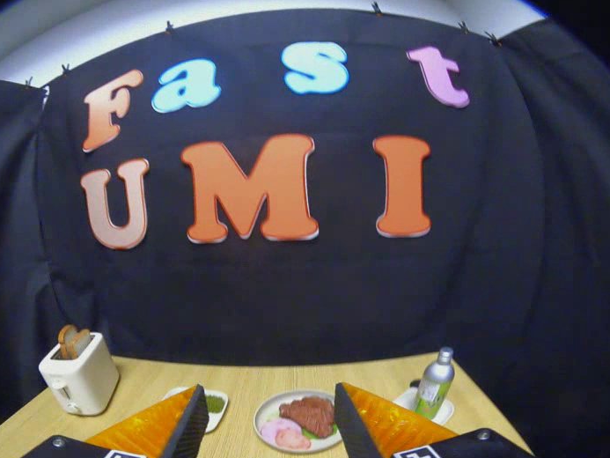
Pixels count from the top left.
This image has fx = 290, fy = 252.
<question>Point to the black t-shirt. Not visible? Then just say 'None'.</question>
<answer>None</answer>
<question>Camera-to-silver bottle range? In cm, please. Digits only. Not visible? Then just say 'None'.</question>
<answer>42.4</answer>
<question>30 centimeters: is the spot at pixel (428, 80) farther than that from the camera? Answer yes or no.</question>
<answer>yes</answer>
